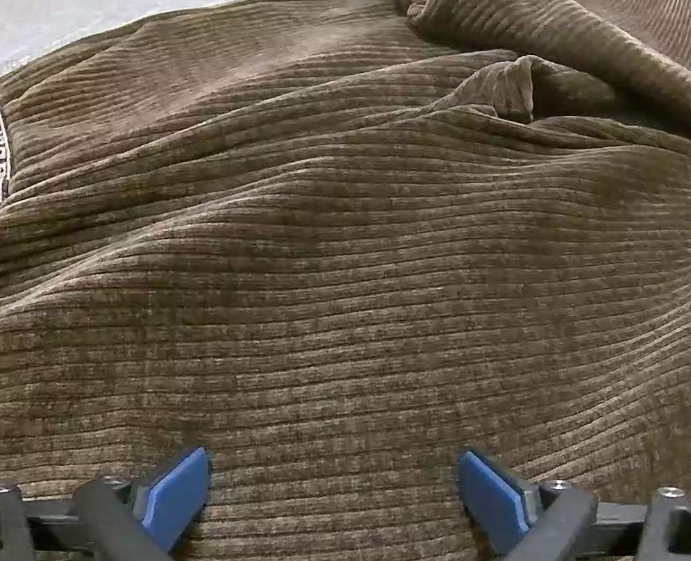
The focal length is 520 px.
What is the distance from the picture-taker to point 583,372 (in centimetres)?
17.2

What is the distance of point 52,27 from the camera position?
1.219ft

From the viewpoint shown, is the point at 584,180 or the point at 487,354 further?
the point at 584,180

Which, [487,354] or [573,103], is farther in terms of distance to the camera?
[573,103]

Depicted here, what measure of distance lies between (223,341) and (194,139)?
0.089m

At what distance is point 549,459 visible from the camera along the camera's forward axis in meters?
0.153

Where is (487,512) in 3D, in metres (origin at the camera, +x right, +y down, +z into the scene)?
(0.035, 0.056, 0.116)

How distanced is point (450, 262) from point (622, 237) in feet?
0.284

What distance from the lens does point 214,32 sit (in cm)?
29.1

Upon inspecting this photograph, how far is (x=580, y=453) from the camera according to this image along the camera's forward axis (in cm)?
15.4

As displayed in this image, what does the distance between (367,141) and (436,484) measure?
13.5cm

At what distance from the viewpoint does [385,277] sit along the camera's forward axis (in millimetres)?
186

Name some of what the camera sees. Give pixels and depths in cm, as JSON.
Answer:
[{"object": "pants", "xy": [353, 257], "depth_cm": 18.9}]

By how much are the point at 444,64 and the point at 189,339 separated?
18.4cm

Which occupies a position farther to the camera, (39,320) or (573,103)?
(573,103)

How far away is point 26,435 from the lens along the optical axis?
141 millimetres

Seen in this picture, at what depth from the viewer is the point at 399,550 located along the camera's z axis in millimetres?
135

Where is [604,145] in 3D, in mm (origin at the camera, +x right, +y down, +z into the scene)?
(133, -73, 243)
